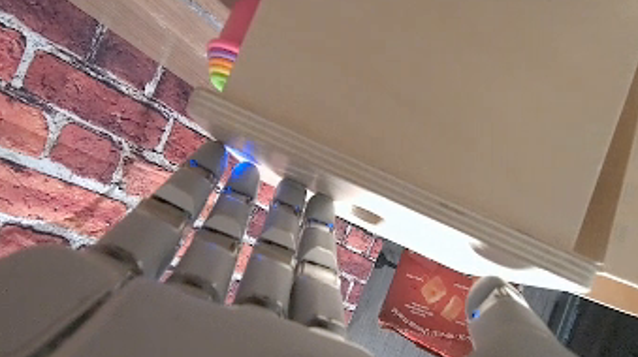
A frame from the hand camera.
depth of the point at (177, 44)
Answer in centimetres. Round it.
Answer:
49 cm
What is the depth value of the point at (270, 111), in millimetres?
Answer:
140 mm
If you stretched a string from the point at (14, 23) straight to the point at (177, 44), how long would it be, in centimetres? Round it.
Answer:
19 cm
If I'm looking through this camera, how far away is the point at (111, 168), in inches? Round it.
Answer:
24 in
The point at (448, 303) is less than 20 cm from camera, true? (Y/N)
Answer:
N
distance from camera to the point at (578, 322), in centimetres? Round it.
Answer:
186 cm
